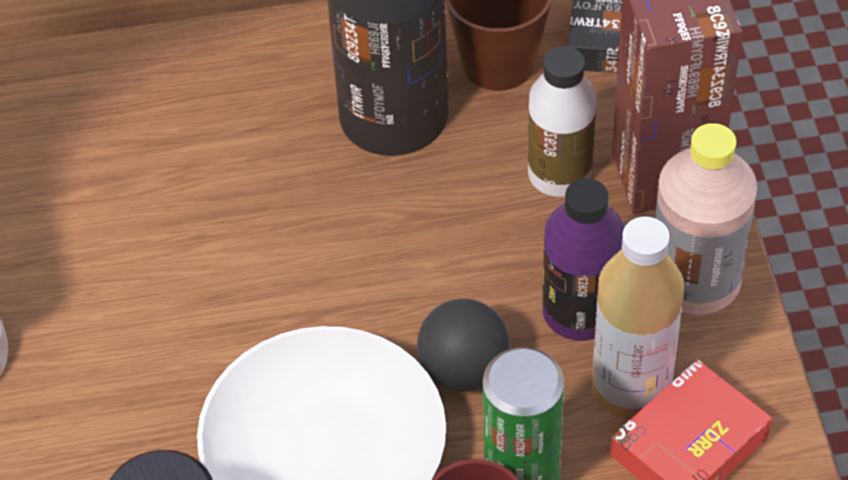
Q: Can you see whether the box located at (691, 430) or the surface at (800, 315) is farther from the camera?
A: Ranking the box located at (691, 430) and the surface at (800, 315) by depth, the farther comes out as the surface at (800, 315).
Q: Range to the cup located at (498, 48)? No need to be exact.
A: Looking through the camera, the cup located at (498, 48) is about 1.6m away.
Q: Quick one: the bottle located at (637, 320) nearer the lens than the surface at (530, 176)?
A: yes
Q: Guess how far the can located at (524, 413) is from the lens. No need to be exact.
A: The picture puts the can located at (524, 413) at a depth of 1.3m.
Q: Give me the range from the camera to the surface at (607, 401). No need to be exact.
A: Looking through the camera, the surface at (607, 401) is about 1.5m away.
Q: The surface at (417, 432) — depth? No need to be exact.
A: The range from the camera to the surface at (417, 432) is 1.5m.
Q: Tell me how far into the scene the surface at (299, 397) sits, measured from the camera. No need to be exact.
A: The scene depth at the surface at (299, 397) is 1.5m.
